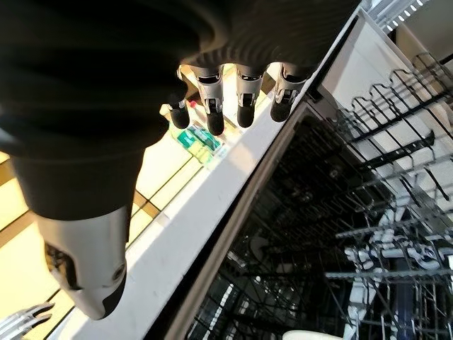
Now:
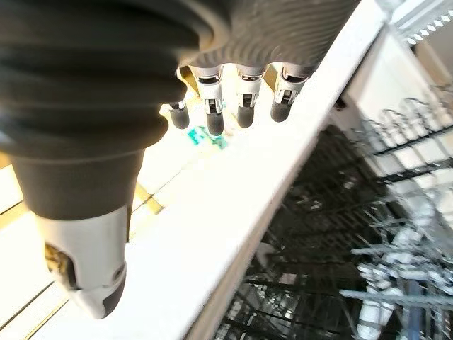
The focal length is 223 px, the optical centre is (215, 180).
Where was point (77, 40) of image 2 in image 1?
on the gripper
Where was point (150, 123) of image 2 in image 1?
on the gripper
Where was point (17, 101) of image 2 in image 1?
on the gripper
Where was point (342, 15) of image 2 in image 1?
on the gripper
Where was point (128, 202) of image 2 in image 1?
on the gripper
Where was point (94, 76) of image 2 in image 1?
on the gripper
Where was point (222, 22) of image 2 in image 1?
on the gripper
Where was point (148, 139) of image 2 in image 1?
on the gripper
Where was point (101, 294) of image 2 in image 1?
on the gripper
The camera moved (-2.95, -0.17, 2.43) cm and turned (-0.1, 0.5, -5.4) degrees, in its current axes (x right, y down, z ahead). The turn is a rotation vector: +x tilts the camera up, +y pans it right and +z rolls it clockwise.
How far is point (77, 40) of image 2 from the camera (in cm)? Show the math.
Same point in image 1: it moves with the camera, so can't triangulate
Depth by eye ≈ 4.0 cm
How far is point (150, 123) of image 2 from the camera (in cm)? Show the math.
Same point in image 1: it moves with the camera, so can't triangulate
Depth by eye ≈ 5.9 cm
